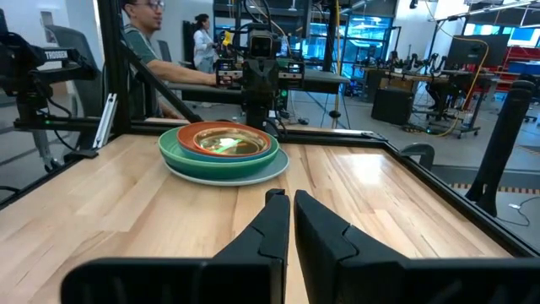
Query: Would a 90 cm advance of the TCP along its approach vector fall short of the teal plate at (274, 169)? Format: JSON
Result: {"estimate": false}
